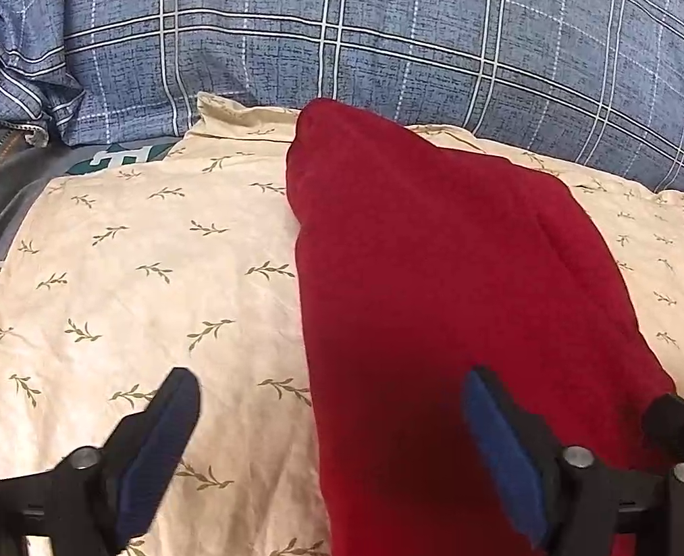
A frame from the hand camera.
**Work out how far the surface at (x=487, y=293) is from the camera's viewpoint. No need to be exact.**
Maybe 16 cm.

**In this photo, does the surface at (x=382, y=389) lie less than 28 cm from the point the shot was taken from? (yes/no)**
Yes

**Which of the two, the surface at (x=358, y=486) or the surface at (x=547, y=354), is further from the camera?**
My answer is the surface at (x=547, y=354).

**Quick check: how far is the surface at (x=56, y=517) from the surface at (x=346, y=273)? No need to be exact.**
They're about 13 cm apart.

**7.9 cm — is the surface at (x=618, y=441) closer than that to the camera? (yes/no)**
No

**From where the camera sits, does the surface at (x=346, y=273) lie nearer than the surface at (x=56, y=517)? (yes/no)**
No

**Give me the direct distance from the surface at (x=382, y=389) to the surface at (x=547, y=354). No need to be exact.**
They're about 7 cm apart.

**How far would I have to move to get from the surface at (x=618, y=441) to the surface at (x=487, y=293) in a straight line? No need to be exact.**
Best guess: 8 cm.

